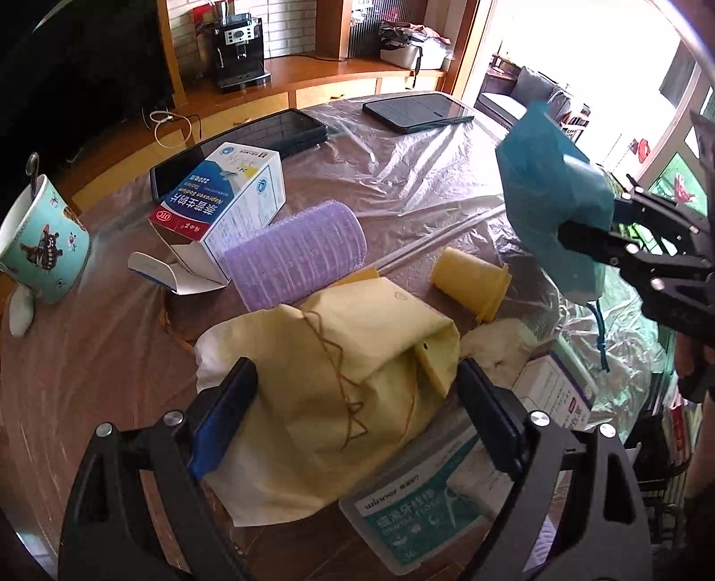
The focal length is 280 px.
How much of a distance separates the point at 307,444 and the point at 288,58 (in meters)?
1.698

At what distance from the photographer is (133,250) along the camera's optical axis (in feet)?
0.508

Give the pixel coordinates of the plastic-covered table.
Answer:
[112,358]

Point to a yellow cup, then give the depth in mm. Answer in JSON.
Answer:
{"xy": [469, 282], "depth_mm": 137}

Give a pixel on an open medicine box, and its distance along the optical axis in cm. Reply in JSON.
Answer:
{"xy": [228, 197], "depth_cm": 12.7}

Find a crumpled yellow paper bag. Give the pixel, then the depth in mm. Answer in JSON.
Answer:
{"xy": [371, 326], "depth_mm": 98}

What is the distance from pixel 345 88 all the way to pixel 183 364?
1.315 meters

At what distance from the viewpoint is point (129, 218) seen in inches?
6.59

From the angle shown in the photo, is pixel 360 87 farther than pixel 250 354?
Yes

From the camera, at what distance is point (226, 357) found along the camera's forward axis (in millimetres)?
105

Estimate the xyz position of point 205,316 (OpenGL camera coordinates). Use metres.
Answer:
(-0.086, -0.014, -0.141)

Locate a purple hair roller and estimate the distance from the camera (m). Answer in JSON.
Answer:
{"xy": [295, 255], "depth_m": 0.133}

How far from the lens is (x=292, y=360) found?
3.85 inches

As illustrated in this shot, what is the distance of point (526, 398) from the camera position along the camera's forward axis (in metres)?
0.103

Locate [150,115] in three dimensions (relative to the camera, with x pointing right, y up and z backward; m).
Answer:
(-0.805, 0.694, -0.683)

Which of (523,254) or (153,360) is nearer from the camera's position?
(153,360)

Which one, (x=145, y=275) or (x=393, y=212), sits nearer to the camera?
(x=145, y=275)

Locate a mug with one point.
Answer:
(40,242)

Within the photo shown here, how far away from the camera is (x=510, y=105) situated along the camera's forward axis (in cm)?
160.1

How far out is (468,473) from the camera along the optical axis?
90 millimetres

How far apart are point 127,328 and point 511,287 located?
0.845 ft

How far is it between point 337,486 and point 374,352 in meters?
0.056

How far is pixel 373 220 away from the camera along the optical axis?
0.183 m
